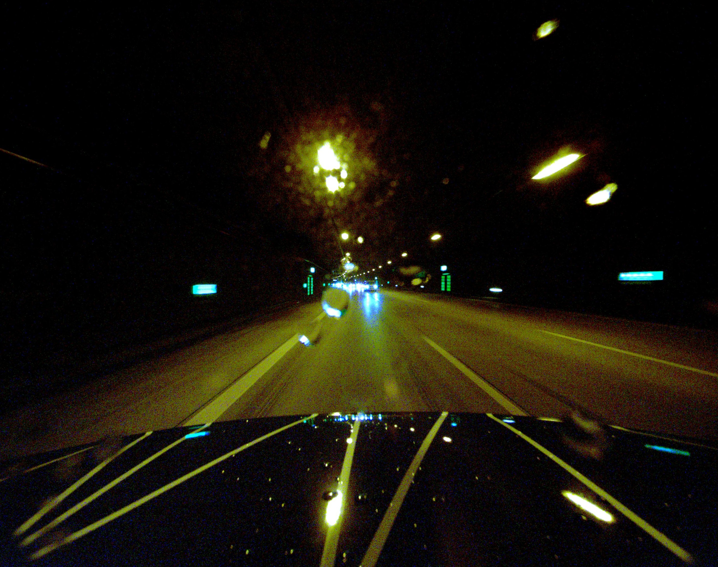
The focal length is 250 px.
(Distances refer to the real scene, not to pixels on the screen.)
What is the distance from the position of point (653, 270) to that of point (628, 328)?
3180 mm

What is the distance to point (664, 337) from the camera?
6519mm

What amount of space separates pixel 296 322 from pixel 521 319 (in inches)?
370

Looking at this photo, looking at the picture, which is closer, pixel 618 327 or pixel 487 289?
pixel 618 327

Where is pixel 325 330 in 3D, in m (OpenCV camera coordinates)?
(-1.28, 1.59, 9.20)

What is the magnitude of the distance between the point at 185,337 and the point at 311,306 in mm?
10884

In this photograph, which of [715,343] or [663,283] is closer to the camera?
[715,343]

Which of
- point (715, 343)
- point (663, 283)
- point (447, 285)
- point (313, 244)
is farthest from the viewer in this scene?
point (447, 285)

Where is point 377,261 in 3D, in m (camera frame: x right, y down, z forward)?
(2.68, -4.00, 40.07)

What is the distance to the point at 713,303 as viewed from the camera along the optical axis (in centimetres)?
749

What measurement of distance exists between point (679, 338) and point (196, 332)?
45.3 ft

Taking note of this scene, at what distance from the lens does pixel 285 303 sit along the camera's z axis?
19.6m

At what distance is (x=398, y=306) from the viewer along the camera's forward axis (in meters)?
17.2

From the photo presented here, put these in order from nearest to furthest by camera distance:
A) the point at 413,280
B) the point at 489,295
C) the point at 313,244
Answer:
the point at 489,295 → the point at 313,244 → the point at 413,280

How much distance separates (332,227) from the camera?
15025mm

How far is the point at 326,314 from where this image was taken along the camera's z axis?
44.4 ft

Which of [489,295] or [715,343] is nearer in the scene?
[715,343]

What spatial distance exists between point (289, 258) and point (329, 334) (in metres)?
12.5

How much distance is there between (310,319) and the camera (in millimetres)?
12182

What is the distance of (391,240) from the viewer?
20.3m

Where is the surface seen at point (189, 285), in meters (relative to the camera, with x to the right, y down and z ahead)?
(-5.65, -0.05, 8.34)

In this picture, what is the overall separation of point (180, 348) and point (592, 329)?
39.7 feet

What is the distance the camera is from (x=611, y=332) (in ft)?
24.1
